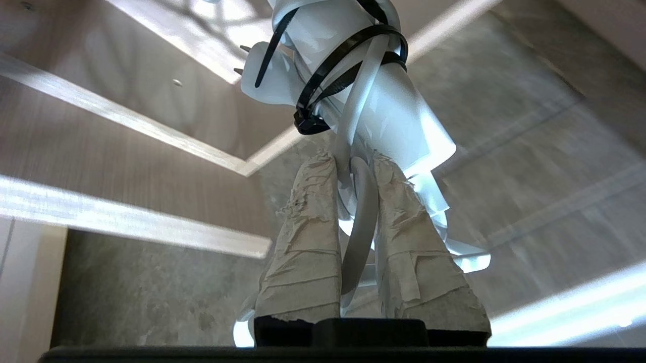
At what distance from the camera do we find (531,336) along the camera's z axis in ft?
0.888

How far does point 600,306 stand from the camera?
24.4 cm

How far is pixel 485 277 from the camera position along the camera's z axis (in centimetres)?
28.3

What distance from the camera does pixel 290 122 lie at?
0.341 m

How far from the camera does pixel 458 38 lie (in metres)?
0.357

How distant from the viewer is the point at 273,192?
45.6 cm

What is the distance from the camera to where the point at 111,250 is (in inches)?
24.79

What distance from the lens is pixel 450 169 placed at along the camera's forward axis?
329 millimetres

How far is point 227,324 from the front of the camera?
0.433 metres
